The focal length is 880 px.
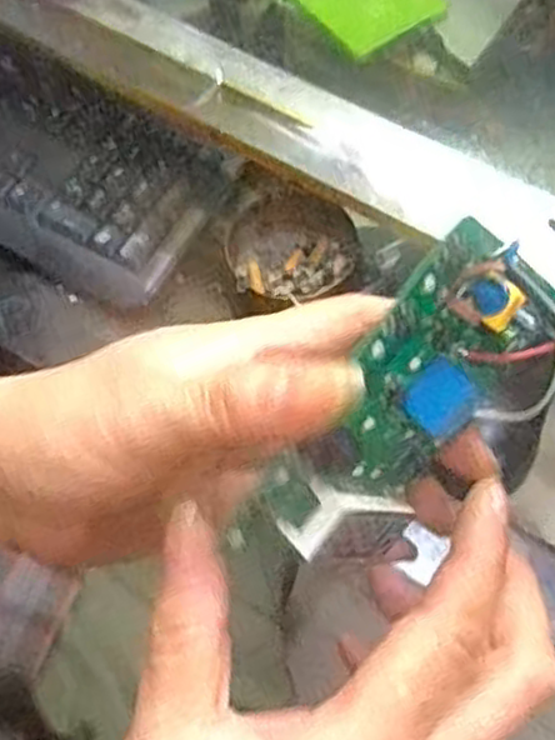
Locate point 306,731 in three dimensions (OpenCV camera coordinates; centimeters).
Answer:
(0.8, 9.5, 23.4)

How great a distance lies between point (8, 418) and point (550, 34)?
0.456m

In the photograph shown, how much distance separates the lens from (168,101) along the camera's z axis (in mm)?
446

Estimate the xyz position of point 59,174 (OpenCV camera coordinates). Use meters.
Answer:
(-0.136, -0.123, 0.552)

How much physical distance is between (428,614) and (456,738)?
0.115 feet

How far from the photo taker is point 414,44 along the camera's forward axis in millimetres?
490

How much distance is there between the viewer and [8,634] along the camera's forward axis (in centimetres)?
48.1

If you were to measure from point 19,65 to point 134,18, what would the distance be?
0.151 meters

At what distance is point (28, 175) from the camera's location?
0.555 meters

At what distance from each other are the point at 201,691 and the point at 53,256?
34.2 centimetres

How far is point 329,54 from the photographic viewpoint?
50.0 cm

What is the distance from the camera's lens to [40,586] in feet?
1.650

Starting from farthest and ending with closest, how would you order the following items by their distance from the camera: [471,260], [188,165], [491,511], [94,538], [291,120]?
[188,165], [291,120], [94,538], [491,511], [471,260]

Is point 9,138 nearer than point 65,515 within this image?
No

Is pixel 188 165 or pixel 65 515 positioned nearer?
pixel 65 515

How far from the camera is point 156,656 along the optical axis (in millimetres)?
242

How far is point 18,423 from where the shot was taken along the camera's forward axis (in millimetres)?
269

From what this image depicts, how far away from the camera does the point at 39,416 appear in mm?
265

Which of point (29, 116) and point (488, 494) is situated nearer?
point (488, 494)

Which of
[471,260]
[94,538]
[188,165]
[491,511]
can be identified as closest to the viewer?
[471,260]

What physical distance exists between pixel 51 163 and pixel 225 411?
37.7 cm

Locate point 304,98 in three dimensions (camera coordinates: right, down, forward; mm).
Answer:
(14, -139, 442)

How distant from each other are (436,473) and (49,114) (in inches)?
15.03
